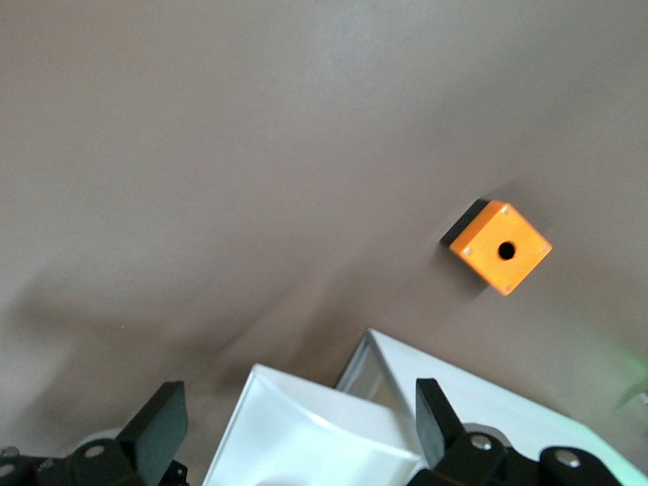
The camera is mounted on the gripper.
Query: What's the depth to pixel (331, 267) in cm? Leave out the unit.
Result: 47.5
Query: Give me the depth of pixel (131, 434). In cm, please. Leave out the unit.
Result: 11.4
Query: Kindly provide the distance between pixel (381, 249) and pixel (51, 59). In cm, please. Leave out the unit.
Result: 40.8
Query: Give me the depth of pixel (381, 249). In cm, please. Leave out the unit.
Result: 47.5
